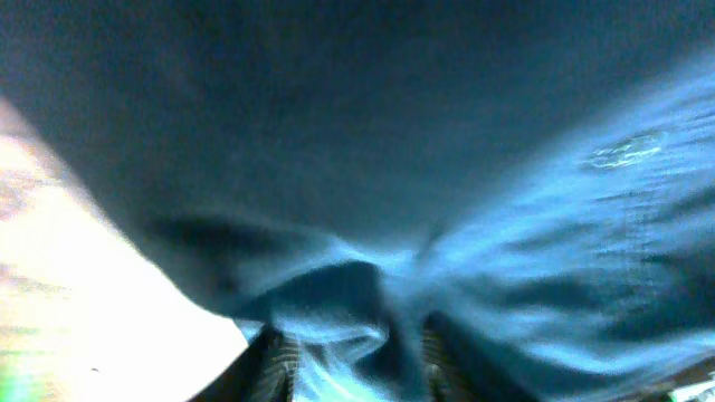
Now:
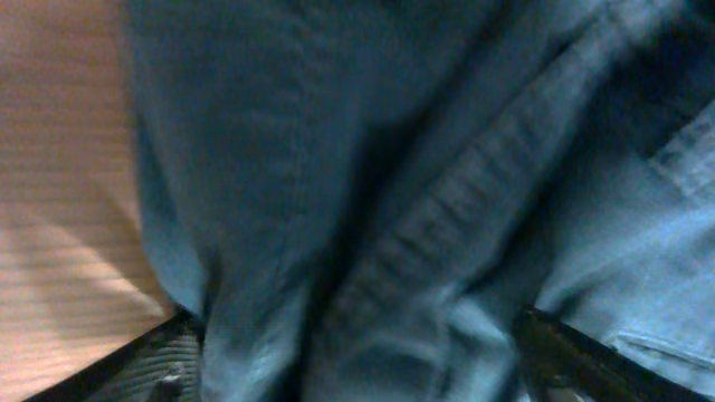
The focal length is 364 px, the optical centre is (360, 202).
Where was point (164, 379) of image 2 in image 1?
on the gripper
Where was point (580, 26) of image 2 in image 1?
out of view
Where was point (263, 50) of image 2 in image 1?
out of view
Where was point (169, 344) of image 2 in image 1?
on the gripper
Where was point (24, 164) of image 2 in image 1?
out of view
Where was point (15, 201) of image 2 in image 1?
out of view
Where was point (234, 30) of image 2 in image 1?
out of view
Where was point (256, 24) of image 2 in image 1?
out of view
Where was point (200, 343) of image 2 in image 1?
on the gripper
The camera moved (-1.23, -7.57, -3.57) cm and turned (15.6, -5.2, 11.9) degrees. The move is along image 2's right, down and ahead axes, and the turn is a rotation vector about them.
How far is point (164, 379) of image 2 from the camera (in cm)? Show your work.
Match in image 1: it moves with the camera, so can't triangulate
Depth by eye ≈ 8.1 cm
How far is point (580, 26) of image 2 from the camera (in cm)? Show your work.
Match in image 1: out of view, so can't triangulate
Depth by eye ≈ 8.4 cm
